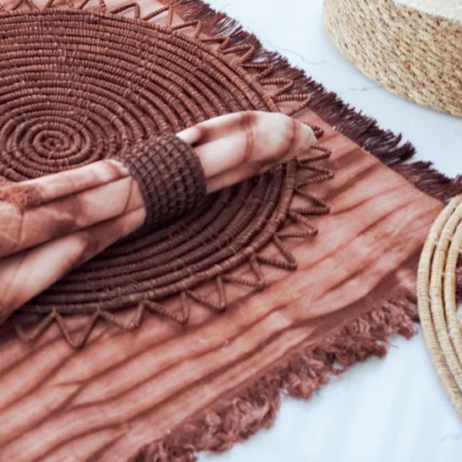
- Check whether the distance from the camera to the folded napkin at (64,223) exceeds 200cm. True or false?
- False.
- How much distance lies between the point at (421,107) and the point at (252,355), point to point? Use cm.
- 27.8cm.
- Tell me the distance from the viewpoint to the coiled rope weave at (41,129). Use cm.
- 102.2cm.
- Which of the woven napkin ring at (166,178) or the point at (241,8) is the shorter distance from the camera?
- The woven napkin ring at (166,178).
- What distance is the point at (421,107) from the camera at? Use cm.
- 108.1cm.
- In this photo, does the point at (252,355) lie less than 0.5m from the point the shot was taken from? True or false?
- False.
